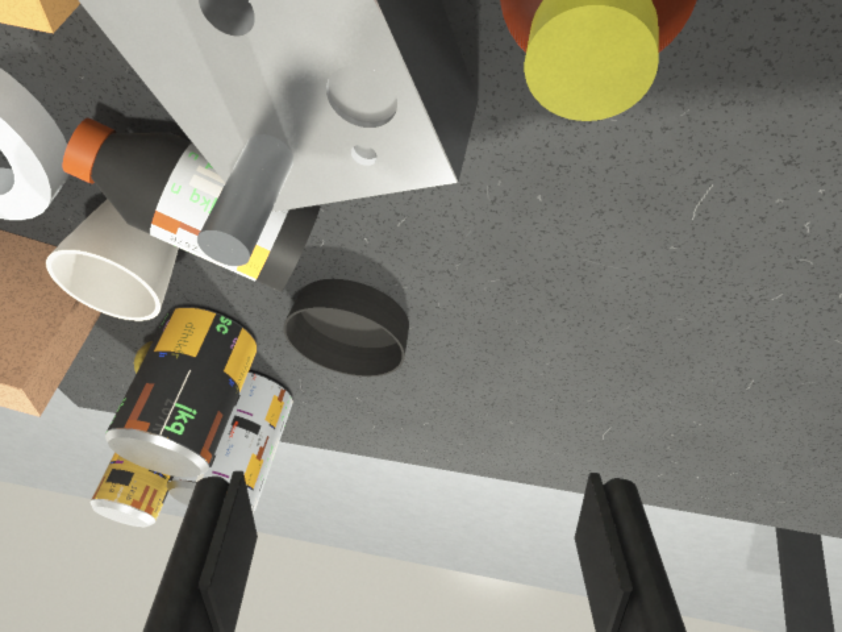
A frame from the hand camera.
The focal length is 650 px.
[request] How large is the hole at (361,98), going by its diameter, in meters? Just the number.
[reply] 0.027
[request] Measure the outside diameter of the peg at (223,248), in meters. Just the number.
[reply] 0.020
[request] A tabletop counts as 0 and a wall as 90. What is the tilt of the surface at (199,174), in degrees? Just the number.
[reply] 82
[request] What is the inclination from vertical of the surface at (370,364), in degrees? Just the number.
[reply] 5
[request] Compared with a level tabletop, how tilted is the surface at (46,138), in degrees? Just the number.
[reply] 90
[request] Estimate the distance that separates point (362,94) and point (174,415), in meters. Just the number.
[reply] 0.290
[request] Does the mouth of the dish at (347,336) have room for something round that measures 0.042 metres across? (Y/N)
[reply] Y.
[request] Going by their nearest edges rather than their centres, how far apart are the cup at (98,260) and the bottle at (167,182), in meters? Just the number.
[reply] 0.017
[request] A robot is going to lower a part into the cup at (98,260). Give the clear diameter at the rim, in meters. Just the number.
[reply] 0.060
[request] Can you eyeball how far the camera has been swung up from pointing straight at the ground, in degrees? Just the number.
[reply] 56
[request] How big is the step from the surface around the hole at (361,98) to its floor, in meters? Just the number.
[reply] 0.003
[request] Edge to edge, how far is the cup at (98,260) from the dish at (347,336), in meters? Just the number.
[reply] 0.077
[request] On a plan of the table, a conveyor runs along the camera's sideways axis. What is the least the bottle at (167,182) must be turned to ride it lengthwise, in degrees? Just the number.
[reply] 27
